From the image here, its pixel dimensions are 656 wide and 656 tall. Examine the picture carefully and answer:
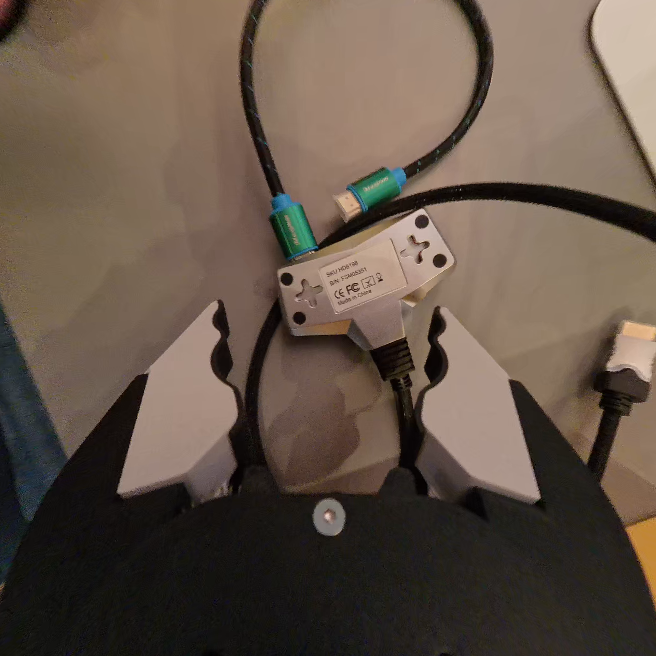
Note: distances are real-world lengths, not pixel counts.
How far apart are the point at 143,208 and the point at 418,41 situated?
20.4cm

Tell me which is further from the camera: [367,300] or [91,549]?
[367,300]

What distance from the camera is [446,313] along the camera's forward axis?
119mm

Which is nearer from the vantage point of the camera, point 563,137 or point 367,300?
point 367,300

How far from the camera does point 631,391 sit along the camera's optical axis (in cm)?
15.6

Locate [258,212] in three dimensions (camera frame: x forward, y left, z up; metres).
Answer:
(0.175, 0.044, 0.073)

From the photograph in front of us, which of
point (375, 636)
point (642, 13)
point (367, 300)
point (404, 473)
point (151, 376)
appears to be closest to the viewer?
point (375, 636)

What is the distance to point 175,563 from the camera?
0.04 m

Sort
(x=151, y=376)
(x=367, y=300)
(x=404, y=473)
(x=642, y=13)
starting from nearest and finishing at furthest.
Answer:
1. (x=404, y=473)
2. (x=151, y=376)
3. (x=367, y=300)
4. (x=642, y=13)

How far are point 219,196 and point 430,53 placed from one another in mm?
162

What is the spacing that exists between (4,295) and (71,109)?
0.12 m

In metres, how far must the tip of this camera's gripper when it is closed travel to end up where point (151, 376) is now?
0.09

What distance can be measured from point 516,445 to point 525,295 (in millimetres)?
145

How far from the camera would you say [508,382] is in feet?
0.28

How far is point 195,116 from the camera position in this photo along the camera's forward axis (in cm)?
17.4

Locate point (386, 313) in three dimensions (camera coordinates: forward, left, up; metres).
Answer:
(0.149, -0.031, 0.008)

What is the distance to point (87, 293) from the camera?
0.569 ft

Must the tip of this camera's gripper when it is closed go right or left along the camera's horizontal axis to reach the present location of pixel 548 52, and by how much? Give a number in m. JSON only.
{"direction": "right", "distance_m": 0.140}

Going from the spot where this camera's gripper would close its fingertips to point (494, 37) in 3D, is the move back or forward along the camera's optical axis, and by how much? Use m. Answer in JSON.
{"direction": "forward", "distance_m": 0.023}

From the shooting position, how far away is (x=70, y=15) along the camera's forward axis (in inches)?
6.79

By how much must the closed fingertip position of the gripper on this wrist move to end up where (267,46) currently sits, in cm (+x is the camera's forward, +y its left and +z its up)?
(2.2, 3.9, 16.3)

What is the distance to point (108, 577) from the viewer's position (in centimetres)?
4.5

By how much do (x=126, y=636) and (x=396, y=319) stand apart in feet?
0.45

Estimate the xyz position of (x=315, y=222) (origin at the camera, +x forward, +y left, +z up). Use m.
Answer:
(0.175, 0.008, 0.067)

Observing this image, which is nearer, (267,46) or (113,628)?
(113,628)

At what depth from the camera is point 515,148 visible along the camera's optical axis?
176 mm

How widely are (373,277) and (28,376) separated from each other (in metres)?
0.26
